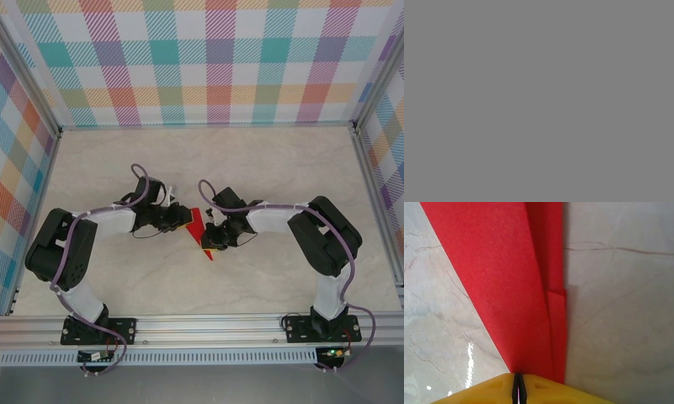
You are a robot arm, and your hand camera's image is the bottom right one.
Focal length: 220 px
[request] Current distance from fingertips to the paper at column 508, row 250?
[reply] approximately 5.7cm
